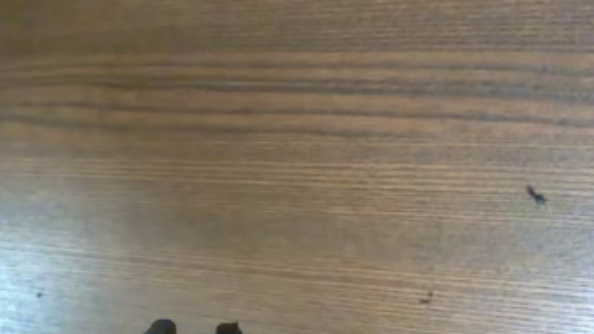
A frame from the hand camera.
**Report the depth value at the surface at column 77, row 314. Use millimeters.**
It's about 315 mm away.

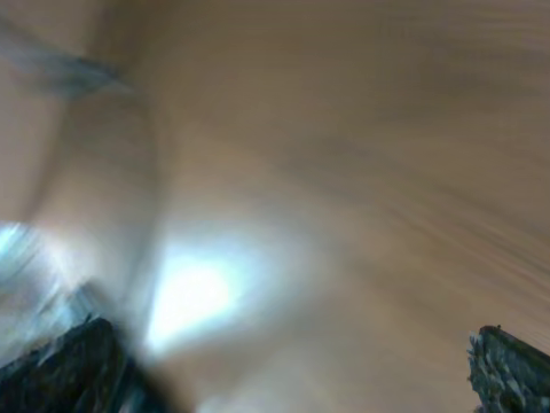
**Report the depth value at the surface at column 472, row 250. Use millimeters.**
It's about 271 mm away.

